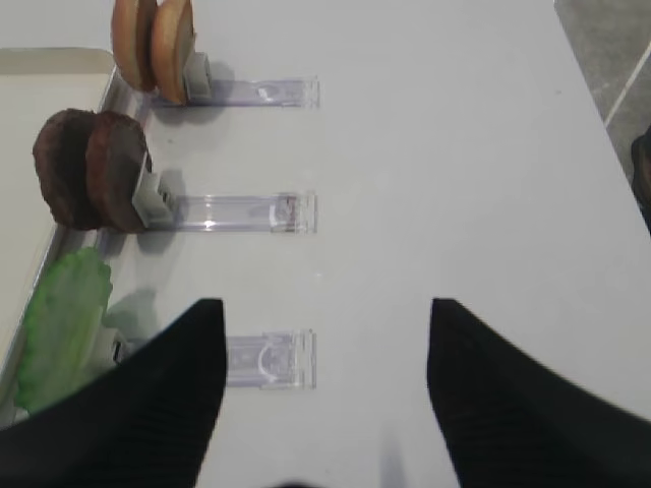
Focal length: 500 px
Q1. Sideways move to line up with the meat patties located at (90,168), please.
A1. left by 6.2 inches

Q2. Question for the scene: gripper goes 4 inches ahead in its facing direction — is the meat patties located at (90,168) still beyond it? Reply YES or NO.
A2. YES

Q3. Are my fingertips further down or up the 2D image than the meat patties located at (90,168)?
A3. down

